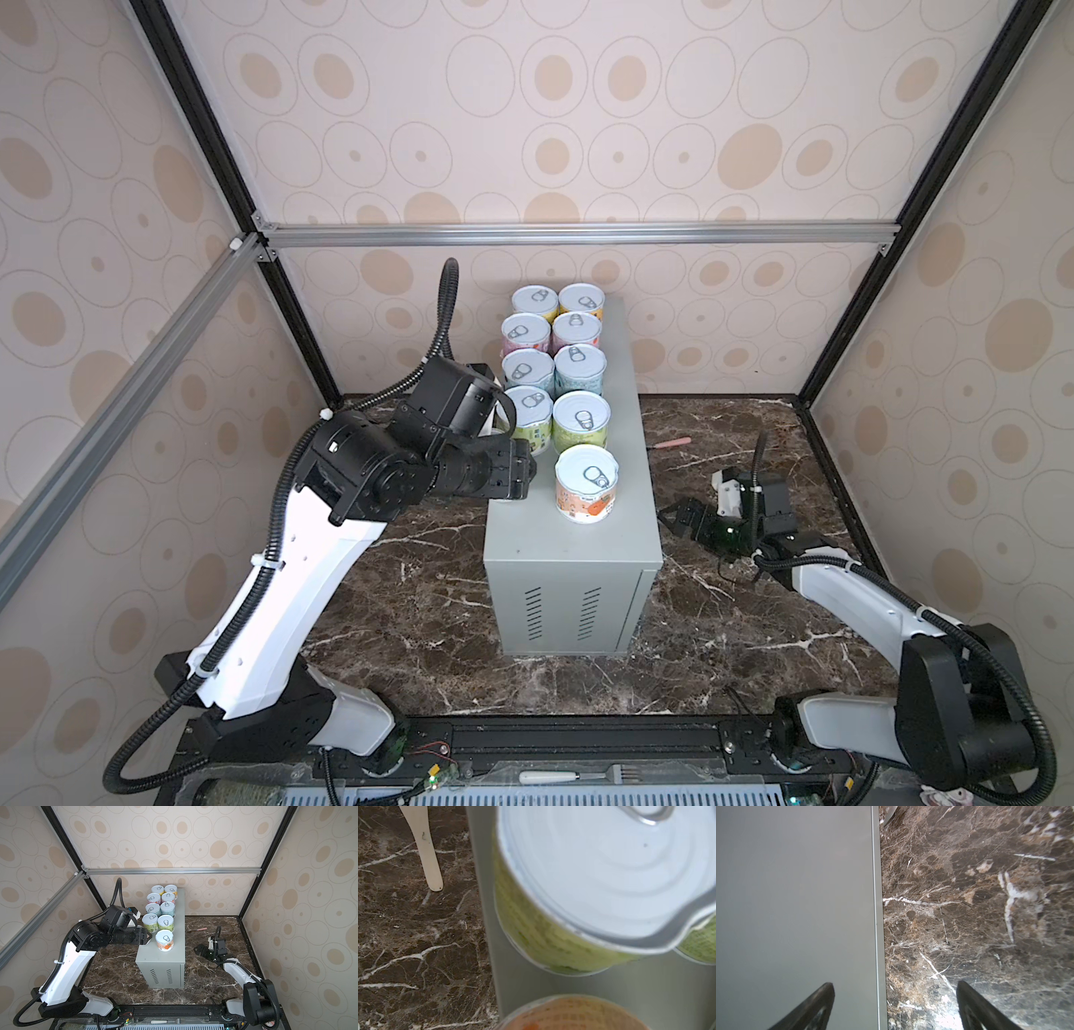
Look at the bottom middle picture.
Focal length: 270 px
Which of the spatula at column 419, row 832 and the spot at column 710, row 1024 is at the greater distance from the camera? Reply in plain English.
Between the spatula at column 419, row 832 and the spot at column 710, row 1024, the one lying at greater depth is the spatula at column 419, row 832.
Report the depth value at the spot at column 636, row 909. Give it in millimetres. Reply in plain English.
Seen from the camera, the spot at column 636, row 909 lies at a depth of 70 mm.
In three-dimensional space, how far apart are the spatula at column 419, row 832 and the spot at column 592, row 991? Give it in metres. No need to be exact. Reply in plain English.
Taking depth into account, the spatula at column 419, row 832 and the spot at column 592, row 991 are 0.47 m apart.
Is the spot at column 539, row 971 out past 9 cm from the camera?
Yes
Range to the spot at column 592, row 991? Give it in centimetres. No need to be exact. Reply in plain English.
Looking through the camera, the spot at column 592, row 991 is about 12 cm away.
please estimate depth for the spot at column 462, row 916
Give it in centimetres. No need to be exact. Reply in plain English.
The camera is separated from the spot at column 462, row 916 by 48 cm.
